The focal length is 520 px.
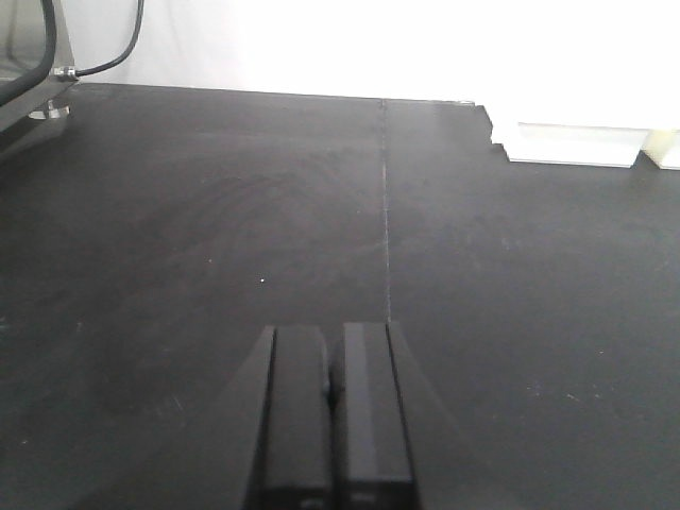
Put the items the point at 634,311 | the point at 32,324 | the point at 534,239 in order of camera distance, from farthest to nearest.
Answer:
the point at 534,239 → the point at 634,311 → the point at 32,324

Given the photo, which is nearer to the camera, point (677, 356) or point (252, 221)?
point (677, 356)

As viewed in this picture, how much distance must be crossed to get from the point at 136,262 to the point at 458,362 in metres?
0.247

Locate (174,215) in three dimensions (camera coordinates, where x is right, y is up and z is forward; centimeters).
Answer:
(-13.5, 1.5, 46.4)

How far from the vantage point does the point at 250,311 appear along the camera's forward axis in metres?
0.359

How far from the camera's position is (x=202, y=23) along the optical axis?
0.735 m

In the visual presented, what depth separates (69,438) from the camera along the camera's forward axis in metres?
0.272

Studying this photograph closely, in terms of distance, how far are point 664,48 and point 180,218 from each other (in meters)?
0.659

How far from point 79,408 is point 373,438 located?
262 mm

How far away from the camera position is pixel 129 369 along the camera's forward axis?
31.3 centimetres

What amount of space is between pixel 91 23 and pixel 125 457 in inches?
26.03

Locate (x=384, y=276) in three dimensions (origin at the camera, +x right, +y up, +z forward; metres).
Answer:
(0.043, -0.034, 0.395)

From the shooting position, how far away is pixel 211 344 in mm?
332

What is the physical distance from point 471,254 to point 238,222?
198mm

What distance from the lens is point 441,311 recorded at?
364 mm

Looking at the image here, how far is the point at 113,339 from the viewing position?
0.334 meters

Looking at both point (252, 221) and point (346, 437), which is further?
point (252, 221)

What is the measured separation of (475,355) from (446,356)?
18mm

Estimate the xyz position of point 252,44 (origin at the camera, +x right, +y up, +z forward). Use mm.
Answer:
(-106, 266, 744)

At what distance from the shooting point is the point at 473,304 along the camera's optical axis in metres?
0.372

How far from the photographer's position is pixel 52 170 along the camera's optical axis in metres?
0.530

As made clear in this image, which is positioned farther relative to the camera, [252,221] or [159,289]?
[252,221]

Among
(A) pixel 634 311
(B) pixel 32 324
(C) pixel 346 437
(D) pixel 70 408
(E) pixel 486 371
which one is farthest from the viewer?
(A) pixel 634 311
